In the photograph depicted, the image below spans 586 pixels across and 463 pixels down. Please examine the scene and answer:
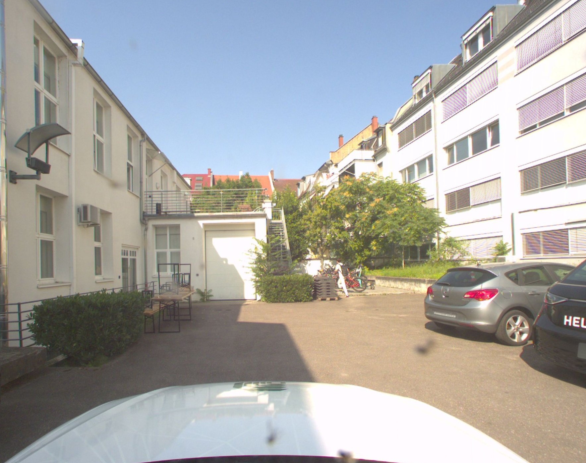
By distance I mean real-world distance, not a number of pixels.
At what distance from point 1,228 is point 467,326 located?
9.08 metres

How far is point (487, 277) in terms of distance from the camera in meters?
6.38

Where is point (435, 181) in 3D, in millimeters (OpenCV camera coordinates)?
(9493, -3271, 23759)

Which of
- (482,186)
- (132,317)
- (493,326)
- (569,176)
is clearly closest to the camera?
(132,317)

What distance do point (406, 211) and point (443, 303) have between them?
14.9 metres

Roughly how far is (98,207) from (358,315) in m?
9.00

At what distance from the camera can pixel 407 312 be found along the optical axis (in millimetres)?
10075

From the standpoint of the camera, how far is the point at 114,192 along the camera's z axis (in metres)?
11.5

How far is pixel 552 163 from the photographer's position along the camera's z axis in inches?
638

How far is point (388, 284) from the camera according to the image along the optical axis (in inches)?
732

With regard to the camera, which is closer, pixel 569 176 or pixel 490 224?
pixel 569 176

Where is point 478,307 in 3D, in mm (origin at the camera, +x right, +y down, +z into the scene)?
(3245, 1358, 6088)

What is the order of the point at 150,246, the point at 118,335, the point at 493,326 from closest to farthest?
the point at 118,335
the point at 493,326
the point at 150,246

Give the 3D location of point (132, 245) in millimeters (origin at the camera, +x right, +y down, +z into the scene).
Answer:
(-6844, 567, 12841)

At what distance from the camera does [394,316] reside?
369 inches

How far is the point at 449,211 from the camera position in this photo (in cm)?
2247

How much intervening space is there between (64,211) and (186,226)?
637cm

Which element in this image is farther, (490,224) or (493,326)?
(490,224)

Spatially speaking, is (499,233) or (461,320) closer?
(461,320)

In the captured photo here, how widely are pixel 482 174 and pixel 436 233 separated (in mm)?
4946

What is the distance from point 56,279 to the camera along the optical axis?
8.10m

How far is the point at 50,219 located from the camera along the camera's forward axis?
8341 mm

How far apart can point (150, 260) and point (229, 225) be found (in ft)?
13.4
